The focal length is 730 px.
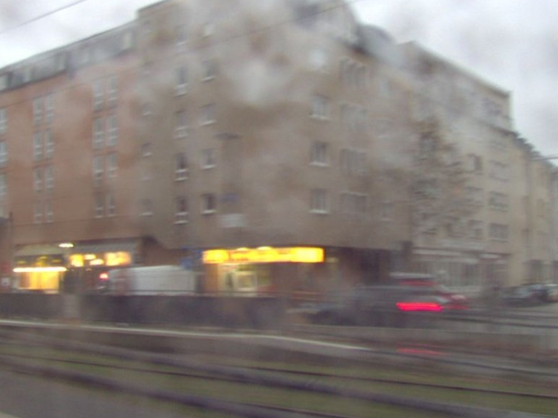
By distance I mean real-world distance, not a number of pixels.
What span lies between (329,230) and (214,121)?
9654 millimetres

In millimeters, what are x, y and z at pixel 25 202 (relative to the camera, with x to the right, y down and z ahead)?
(-20777, -521, 58321)

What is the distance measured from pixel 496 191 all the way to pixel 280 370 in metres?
58.9

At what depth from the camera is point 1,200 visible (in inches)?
2399

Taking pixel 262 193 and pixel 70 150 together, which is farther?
pixel 70 150

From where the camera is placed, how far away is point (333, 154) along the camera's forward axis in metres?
44.4

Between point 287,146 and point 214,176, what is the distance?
547 cm

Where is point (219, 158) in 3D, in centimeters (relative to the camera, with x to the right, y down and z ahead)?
(-368, -297, 4469)

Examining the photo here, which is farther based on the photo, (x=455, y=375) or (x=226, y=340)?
(x=226, y=340)

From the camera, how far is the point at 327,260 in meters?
45.9

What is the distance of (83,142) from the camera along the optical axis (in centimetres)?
5408

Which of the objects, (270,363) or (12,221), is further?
(12,221)

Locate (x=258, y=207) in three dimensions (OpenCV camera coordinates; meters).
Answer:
(-1.24, -0.08, 42.38)

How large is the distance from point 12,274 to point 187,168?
22229mm

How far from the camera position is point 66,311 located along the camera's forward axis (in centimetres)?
1840

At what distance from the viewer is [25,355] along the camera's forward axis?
600 inches

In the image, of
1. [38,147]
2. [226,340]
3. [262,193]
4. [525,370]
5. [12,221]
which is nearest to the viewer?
[525,370]

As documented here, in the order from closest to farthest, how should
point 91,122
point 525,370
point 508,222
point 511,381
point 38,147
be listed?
1. point 511,381
2. point 525,370
3. point 91,122
4. point 38,147
5. point 508,222

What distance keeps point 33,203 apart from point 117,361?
46.7 metres

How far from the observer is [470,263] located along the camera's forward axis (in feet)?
207

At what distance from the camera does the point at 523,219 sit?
70.7m

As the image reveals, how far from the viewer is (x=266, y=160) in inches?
1664

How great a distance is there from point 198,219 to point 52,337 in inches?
1090
